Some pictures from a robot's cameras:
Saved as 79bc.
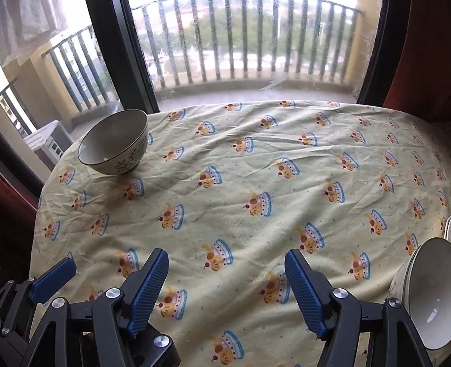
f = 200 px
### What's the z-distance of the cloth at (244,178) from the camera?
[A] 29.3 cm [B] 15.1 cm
A

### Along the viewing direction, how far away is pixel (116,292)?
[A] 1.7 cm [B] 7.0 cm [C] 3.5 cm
B

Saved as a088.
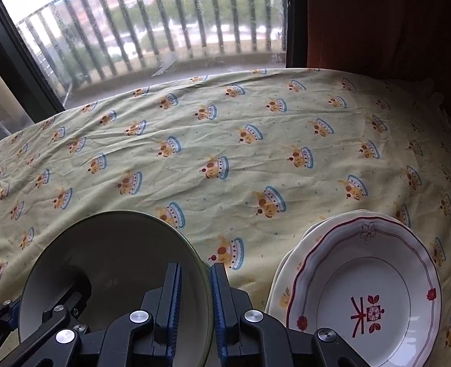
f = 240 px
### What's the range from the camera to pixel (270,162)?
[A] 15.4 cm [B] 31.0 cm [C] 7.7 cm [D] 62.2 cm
B

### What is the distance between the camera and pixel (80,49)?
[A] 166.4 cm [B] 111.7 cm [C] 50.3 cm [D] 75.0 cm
C

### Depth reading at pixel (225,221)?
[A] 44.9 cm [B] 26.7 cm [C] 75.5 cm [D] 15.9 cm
B

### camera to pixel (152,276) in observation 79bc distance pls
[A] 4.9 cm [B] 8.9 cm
B

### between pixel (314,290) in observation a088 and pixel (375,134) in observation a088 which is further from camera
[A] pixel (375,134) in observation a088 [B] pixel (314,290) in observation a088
A

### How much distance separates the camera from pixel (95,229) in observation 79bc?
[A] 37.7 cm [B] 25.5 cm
B

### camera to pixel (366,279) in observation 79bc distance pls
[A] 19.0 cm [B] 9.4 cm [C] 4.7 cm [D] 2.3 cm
A

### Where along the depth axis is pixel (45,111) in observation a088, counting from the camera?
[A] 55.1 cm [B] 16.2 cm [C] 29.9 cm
A

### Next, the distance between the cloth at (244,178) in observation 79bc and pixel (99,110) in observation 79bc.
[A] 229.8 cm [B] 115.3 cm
A

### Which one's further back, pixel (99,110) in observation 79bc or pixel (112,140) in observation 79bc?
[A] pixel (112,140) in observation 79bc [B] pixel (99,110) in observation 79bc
B

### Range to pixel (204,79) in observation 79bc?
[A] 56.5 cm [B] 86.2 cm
A

